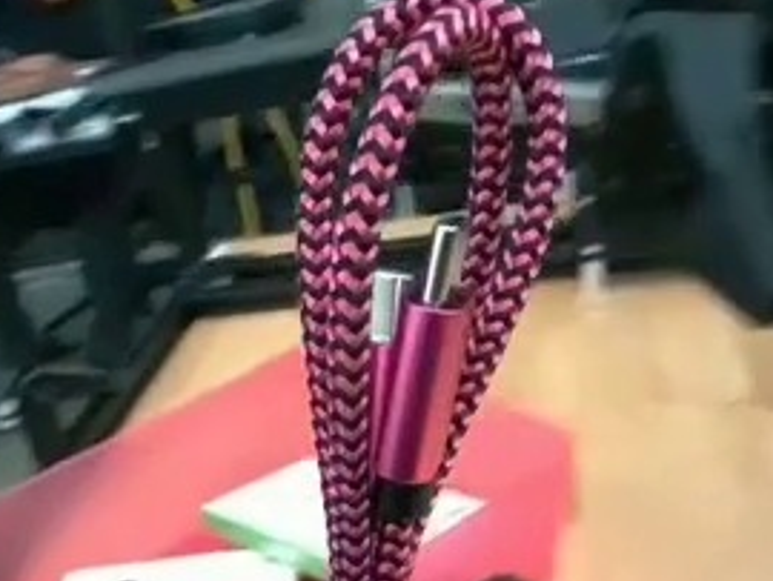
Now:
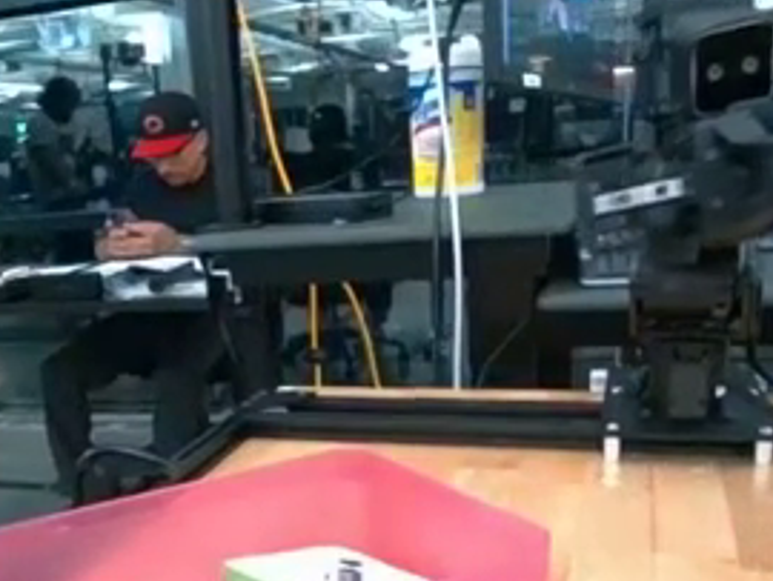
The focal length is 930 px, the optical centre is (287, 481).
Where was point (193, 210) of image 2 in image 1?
[78, 27]
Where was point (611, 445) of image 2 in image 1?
[589, 270]
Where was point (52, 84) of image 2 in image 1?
out of view
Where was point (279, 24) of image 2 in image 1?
out of view
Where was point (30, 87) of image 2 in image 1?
out of view
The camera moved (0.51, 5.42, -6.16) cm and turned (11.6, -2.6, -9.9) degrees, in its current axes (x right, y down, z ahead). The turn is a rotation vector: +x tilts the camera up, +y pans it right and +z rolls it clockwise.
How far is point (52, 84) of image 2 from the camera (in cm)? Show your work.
Match in image 1: out of view, so can't triangulate
Depth by eye ≈ 361.6 cm
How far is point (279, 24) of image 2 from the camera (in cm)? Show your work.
Match in image 1: out of view, so can't triangulate
Depth by eye ≈ 336.1 cm
